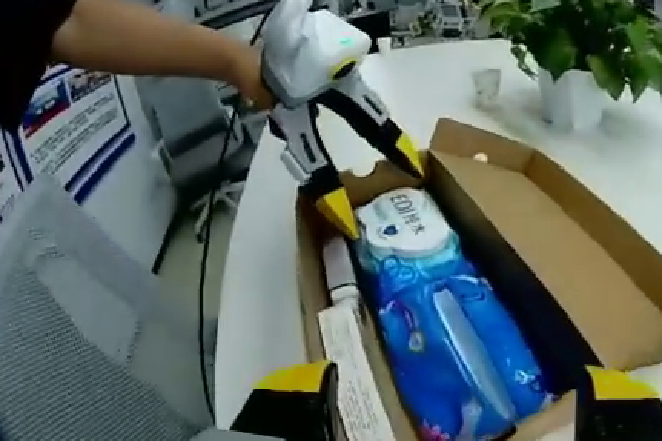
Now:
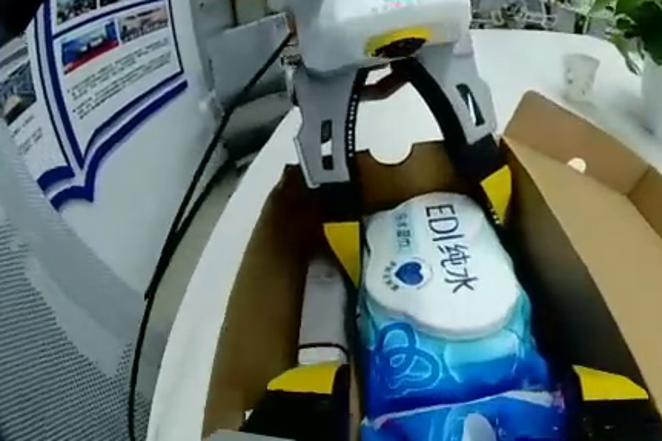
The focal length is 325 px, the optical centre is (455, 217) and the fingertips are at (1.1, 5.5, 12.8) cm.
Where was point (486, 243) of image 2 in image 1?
[429, 210]
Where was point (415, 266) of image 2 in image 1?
[392, 227]
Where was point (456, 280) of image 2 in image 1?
[415, 229]
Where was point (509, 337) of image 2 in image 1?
[448, 251]
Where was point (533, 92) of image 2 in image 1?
[443, 118]
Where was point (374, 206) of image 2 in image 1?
[358, 202]
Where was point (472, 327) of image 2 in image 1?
[428, 248]
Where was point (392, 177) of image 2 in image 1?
[366, 183]
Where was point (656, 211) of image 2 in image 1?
[543, 179]
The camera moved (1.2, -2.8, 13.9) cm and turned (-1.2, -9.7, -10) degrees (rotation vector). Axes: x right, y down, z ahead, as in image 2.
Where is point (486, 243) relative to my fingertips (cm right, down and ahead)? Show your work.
In image 1: (429, 210)
Lens distortion: small
With the camera's turn undone = (429, 210) rotated by (1.2, 9.7, 10) degrees = (486, 204)
Shift in y = 204 - 243 = -39 px
Pixels from centre = 204 - 217 = -13 px
Depth = (focal length · move down - pixels from centre · move ahead) / shift = (325 · (-2.8) - (-13) · 13.9) / (-39) = (-910 - (-180.7)) / (-39) = -729.3 / (-39) = 18.7 cm
Right of the camera = (x - centre x) · depth / focal length = (486 - 455) · 18.7 / 325 = 1.8 cm
Down from the camera = (y - centre y) · depth / focal length = (243 - 217) · 18.7 / 325 = 1.5 cm
Offset = (right, down, depth) - fingertips = (1.8, 1.5, 18.7) - (1.1, 5.5, 12.8) = (0.7, -4.0, 5.9) cm
Between the fingers? no
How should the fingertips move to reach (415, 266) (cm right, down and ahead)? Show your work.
In image 1: (392, 227)
Lens distortion: small
With the camera's turn undone = (392, 227) rotated by (1.2, 9.7, 10) degrees = (447, 214)
Shift in y = 214 - 266 = -52 px
Pixels from centre = 214 - 217 = -3 px
Depth = (focal length · move down - pixels from centre · move ahead) / shift = (325 · (-2.8) - (-3) · 13.9) / (-52) = (-910 - (-41.7)) / (-52) = -868.3 / (-52) = 16.7 cm
Right of the camera = (x - centre x) · depth / focal length = (415 - 455) · 16.7 / 325 = -2.1 cm
Down from the camera = (y - centre y) · depth / focal length = (266 - 217) · 16.7 / 325 = 2.5 cm
Offset = (right, down, depth) - fingertips = (-2.1, 2.5, 16.7) - (1.1, 5.5, 12.8) = (-3.2, -3.0, 3.9) cm
Between the fingers? no
